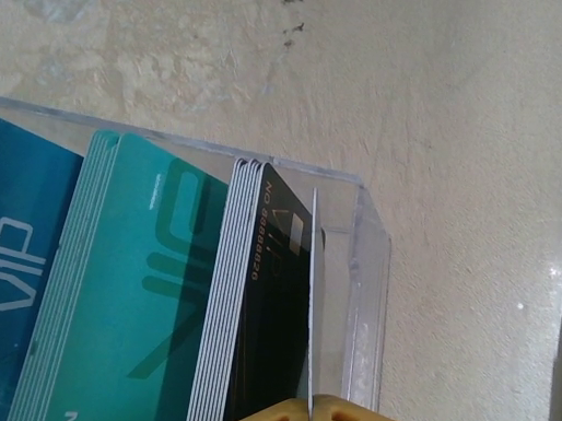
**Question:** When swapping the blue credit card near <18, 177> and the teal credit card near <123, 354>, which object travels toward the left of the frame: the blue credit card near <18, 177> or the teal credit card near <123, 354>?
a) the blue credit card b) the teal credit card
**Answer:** b

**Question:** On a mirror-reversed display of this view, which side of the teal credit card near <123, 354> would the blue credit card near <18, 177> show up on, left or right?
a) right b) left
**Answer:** a

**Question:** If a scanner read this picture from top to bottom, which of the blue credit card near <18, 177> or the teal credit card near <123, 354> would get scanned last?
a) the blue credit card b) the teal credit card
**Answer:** b

